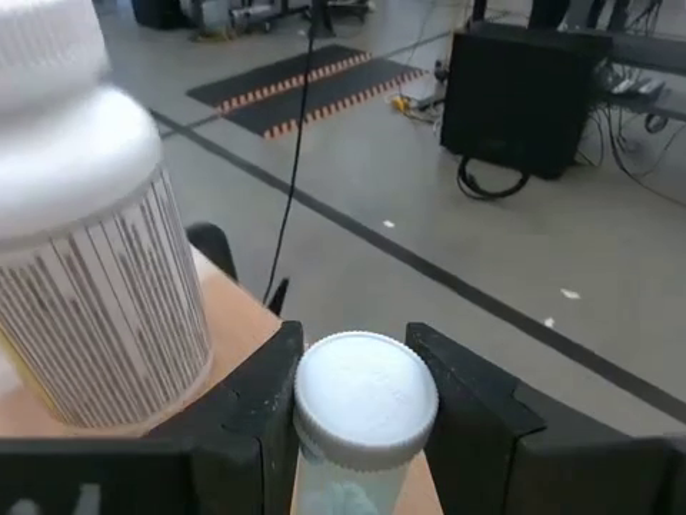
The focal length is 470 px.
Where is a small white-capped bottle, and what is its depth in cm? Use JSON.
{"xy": [362, 394], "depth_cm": 8.2}
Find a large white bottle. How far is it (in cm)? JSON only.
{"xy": [50, 258], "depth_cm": 11.3}
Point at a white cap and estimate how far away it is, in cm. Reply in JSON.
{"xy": [366, 461], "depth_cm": 7.6}
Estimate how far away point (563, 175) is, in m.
2.077
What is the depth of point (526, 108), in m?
1.929
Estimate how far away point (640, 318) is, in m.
1.450
